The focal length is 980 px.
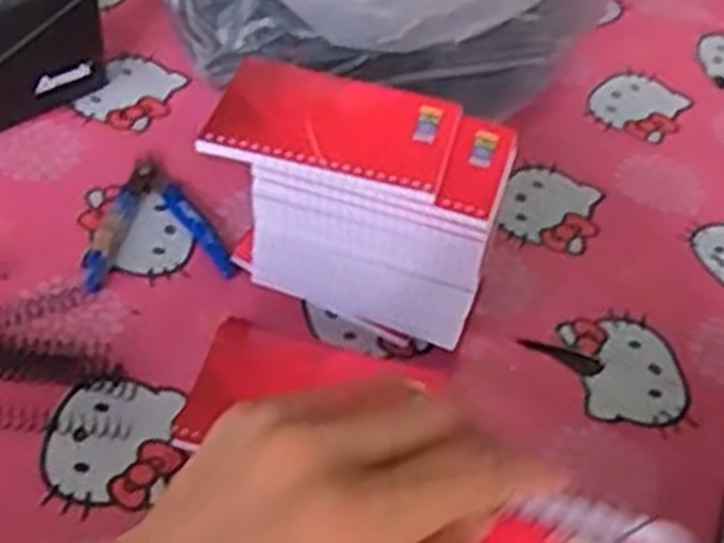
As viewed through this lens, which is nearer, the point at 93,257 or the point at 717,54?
the point at 93,257

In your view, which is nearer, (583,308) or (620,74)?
(583,308)

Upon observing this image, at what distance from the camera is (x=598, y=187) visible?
711mm

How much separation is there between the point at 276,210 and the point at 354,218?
45mm

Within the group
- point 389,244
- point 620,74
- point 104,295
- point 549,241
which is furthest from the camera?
point 620,74

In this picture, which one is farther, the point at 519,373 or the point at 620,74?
the point at 620,74

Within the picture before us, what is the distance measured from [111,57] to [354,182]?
0.329m

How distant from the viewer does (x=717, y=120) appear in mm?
785

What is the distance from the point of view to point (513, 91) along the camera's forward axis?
2.414ft

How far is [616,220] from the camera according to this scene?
69.2cm

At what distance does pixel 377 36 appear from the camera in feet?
2.018

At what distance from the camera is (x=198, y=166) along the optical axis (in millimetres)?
695

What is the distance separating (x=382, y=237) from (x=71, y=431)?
19.9cm

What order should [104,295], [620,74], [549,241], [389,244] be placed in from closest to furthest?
[389,244]
[104,295]
[549,241]
[620,74]

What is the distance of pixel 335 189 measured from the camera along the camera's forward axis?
1.731 ft

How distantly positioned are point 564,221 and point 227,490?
458 millimetres

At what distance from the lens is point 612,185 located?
714 mm

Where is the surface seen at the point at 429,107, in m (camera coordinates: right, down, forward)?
(0.039, -0.094, 0.564)

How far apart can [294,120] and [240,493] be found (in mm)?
311

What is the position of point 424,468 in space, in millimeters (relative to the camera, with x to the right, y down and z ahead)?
(17, 54, 271)

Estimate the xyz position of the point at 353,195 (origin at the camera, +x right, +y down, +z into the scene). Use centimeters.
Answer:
(-0.5, -4.1, 52.7)

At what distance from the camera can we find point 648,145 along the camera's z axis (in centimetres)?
75.3

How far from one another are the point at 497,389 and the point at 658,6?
0.481m
